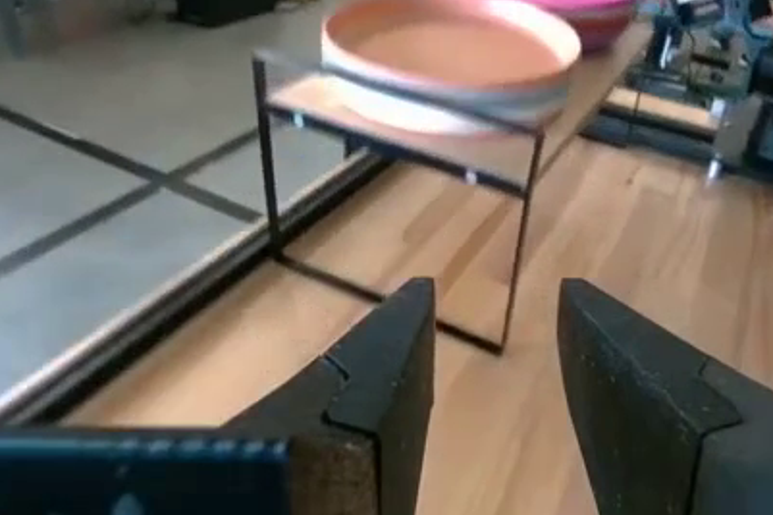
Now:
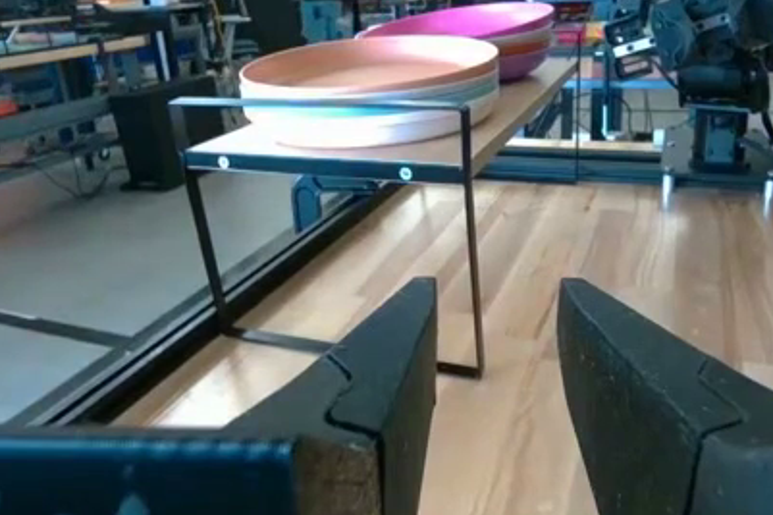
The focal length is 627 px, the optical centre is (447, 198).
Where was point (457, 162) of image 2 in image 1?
[523, 178]
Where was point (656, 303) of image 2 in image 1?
[674, 302]
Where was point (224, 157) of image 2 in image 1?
[299, 115]
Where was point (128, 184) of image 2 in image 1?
[175, 15]
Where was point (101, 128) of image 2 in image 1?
out of view
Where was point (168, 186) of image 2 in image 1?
[213, 23]
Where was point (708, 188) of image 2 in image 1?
[753, 181]
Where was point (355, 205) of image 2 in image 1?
hidden
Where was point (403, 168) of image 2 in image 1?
[470, 173]
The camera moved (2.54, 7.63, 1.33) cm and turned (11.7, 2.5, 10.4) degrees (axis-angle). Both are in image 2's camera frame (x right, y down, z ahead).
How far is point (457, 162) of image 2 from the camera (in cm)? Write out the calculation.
In image 1: (523, 178)
Lens distortion: small
Without the rotation = (523, 178) rotated by (-11.7, -2.5, -10.4) degrees = (503, 295)
Shift in y = 295 − 162 = 133 px
Pixels from centre = 295 − 198 = 97 px
Depth = (focal length × move down − pixels from centre × move ahead) / shift = (627 × 7.63 − 97 × 1.33) / 133 = (4784.01 − 129.01) / 133 = 4655 / 133 = 35.0 cm
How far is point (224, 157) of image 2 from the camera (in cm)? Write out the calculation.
In image 1: (299, 115)
Lens distortion: small
Without the rotation = (299, 115) rotated by (-11.7, -2.5, -10.4) degrees = (269, 274)
Shift in y = 274 − 157 = 117 px
Pixels from centre = 274 − 198 = 76 px
Depth = (focal length × move down − pixels from centre × move ahead) / shift = (627 × 7.63 − 76 × 1.33) / 117 = (4784.01 − 101.08) / 117 = 4682.93 / 117 = 40.0 cm
